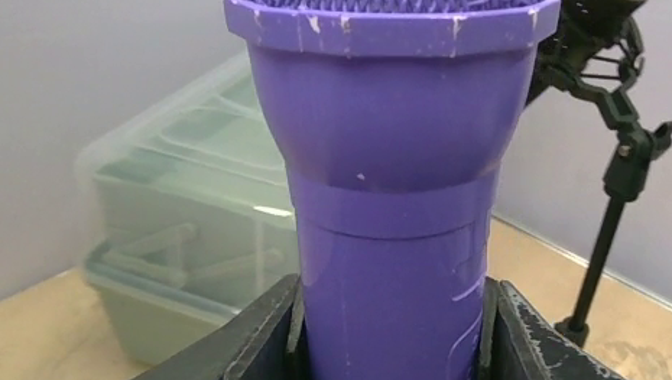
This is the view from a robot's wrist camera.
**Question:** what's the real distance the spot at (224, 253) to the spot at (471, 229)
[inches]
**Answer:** approx 14.6 inches

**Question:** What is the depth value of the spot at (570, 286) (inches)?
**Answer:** It's roughly 26.4 inches from the lens.

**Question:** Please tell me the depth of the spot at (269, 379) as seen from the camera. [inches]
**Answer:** About 4.1 inches from the camera.

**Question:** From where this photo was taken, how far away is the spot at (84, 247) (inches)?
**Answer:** Roughly 20.6 inches.

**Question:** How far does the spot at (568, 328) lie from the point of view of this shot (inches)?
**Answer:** Its depth is about 15.8 inches.

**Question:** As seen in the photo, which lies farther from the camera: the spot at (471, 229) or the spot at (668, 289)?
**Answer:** The spot at (668, 289) is the farther one.

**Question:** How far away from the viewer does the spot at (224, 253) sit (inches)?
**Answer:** I'd say 17.9 inches.

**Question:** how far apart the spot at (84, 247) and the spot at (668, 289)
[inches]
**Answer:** 24.3 inches

